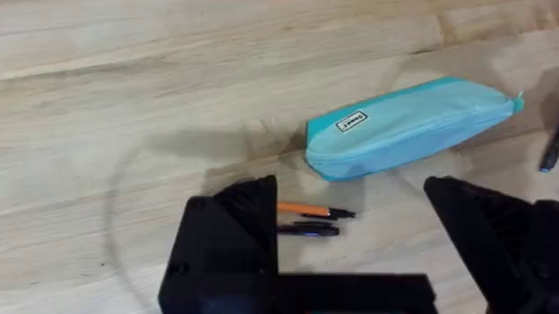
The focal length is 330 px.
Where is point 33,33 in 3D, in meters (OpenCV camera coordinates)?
(-0.260, -0.131, 0.345)

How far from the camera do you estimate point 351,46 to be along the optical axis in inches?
15.98

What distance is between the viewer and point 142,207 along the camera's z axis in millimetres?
356

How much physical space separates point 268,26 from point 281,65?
0.161ft

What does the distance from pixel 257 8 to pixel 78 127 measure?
0.241 meters

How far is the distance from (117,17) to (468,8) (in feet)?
1.437

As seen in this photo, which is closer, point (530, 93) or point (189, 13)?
point (189, 13)

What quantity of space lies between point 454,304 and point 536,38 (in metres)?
0.377

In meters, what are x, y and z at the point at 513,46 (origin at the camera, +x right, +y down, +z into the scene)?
(0.319, -0.150, 0.446)

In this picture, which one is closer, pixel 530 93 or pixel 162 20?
pixel 162 20

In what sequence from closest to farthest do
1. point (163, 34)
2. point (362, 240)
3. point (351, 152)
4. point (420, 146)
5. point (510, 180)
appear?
point (351, 152)
point (420, 146)
point (163, 34)
point (362, 240)
point (510, 180)

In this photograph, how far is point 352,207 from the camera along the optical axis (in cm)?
39.8

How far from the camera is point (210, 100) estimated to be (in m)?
0.374

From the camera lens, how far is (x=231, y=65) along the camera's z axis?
380 millimetres

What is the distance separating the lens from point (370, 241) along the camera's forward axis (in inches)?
15.74

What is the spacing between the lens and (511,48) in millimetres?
446

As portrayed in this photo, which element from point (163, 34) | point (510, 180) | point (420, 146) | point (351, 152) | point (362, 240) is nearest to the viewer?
point (351, 152)

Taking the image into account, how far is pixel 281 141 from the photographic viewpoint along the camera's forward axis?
386 millimetres

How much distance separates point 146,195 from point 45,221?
10.3 cm

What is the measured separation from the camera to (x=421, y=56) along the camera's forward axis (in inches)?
16.60

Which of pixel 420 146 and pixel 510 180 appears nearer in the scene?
pixel 420 146

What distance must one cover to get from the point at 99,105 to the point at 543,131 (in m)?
0.565

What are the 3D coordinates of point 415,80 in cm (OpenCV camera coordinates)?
(17.3, -9.7, 41.9)
